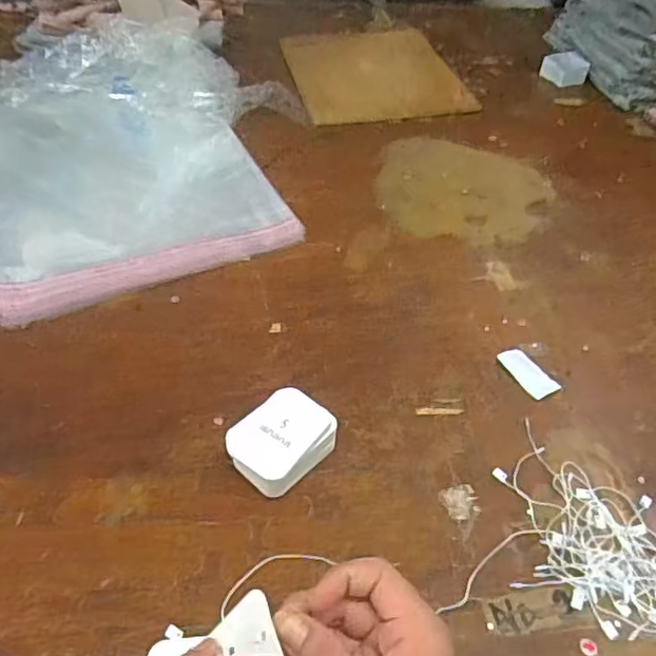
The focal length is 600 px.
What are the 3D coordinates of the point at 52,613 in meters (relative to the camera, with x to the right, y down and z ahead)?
(-0.172, 0.178, 0.377)

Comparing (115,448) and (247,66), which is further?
(247,66)

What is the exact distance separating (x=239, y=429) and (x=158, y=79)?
538 millimetres

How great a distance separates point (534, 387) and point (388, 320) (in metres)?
0.141

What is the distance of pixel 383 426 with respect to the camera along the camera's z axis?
0.482 meters

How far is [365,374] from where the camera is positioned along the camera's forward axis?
1.698 feet

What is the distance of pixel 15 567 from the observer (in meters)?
0.396

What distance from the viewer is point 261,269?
609mm

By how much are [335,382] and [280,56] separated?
0.643 meters

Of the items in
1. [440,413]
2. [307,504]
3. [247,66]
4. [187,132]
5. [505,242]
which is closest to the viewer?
[307,504]

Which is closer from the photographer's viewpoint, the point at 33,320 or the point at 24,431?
the point at 24,431

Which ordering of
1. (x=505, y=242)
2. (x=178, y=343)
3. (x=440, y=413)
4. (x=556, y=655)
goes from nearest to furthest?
(x=556, y=655), (x=440, y=413), (x=178, y=343), (x=505, y=242)

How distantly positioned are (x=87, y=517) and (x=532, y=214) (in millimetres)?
548

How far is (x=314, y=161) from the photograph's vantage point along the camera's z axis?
74.9cm

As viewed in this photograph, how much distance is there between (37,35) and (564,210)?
722 millimetres

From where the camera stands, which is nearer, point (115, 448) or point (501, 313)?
point (115, 448)

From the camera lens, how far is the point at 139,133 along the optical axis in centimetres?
83.0

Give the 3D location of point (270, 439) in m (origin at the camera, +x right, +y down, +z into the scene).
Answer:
(-0.041, 0.079, 0.430)

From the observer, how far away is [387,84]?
0.880 metres

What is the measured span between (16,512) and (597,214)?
2.131 feet

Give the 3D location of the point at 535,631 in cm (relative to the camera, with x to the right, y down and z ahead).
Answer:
(13.1, 19.1, 37.9)

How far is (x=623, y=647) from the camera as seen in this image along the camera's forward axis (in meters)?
0.373

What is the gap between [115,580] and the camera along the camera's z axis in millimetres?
393
